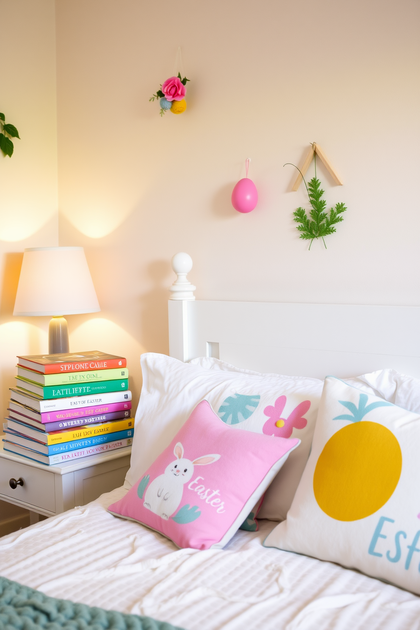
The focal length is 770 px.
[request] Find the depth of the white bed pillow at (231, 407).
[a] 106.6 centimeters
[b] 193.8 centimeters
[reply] b
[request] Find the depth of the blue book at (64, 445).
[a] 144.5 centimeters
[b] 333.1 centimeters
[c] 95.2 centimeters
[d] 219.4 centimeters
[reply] d
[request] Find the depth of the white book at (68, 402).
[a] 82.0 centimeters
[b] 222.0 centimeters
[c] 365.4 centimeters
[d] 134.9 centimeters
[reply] b
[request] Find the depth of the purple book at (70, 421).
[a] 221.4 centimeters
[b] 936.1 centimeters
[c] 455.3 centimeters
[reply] a
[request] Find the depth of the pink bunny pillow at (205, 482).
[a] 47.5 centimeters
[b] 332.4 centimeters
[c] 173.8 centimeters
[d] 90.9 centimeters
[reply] c
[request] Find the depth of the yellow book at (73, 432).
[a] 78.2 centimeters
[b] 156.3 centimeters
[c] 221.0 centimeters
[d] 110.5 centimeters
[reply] c
